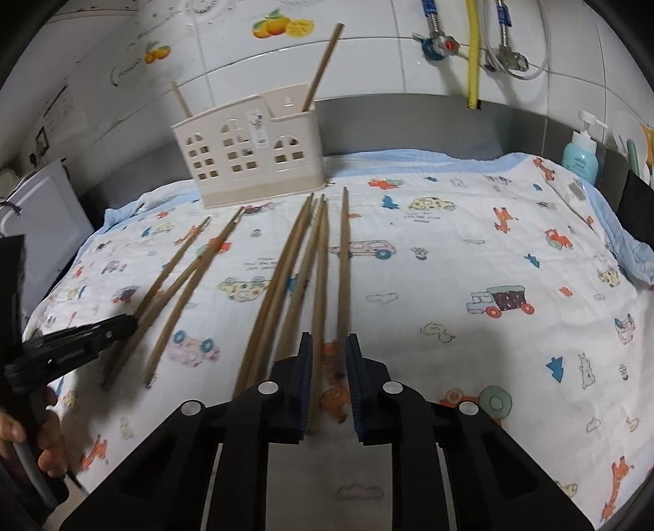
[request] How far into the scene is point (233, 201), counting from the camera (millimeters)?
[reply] about 333 millimeters
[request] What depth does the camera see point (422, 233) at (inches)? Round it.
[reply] about 9 inches
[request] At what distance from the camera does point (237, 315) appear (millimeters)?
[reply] about 185 millimeters
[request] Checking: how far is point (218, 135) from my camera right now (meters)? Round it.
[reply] about 0.26 meters
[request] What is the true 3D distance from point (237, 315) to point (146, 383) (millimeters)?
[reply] about 97 millimeters
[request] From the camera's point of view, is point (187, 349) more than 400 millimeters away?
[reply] no
